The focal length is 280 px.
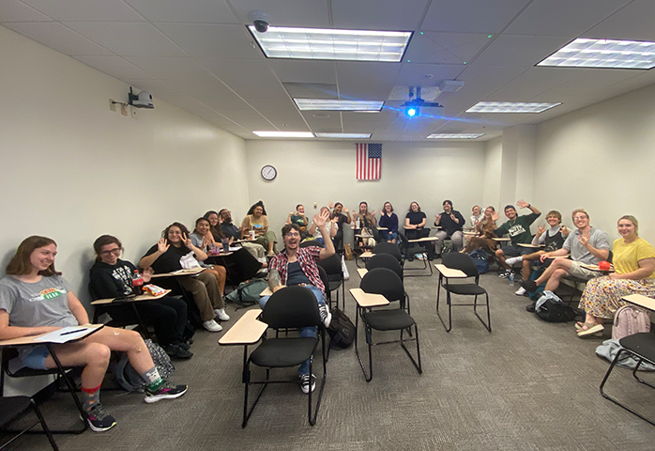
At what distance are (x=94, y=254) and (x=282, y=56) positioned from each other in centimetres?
300

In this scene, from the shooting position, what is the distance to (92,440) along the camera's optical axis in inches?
82.4

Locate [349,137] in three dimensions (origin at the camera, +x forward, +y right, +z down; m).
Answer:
(7.71, 0.61, -2.42)

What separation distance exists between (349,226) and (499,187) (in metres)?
4.13

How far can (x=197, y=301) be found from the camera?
3.67 meters

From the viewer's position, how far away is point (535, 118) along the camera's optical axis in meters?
5.71

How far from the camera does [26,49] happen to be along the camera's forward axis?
8.06 ft

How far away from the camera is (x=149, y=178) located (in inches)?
159

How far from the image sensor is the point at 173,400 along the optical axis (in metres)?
2.50

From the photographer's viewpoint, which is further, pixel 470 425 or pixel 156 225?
pixel 156 225

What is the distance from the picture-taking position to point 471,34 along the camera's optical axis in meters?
2.47

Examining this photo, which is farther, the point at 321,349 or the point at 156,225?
the point at 156,225

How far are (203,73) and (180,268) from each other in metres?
2.47

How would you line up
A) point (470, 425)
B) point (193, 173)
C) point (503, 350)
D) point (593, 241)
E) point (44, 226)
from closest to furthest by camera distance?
1. point (470, 425)
2. point (44, 226)
3. point (503, 350)
4. point (593, 241)
5. point (193, 173)

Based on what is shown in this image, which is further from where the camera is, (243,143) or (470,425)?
(243,143)

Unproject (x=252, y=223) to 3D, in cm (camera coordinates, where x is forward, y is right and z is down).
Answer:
(696, -187, -6)

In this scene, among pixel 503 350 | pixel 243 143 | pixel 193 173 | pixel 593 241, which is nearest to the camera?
pixel 503 350

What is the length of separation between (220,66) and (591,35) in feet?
11.9

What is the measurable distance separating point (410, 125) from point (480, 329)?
14.6 feet

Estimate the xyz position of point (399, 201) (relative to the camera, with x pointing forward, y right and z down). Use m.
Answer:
(8.47, 2.19, -0.73)

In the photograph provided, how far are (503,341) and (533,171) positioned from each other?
4.75m

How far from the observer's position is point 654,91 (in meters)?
3.79

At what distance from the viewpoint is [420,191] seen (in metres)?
8.46
